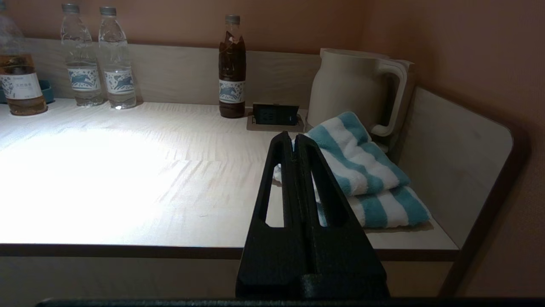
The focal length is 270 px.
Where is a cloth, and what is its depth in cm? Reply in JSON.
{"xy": [362, 170], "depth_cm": 37.3}
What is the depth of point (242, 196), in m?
0.40
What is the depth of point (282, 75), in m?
0.74
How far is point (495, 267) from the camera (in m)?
0.30
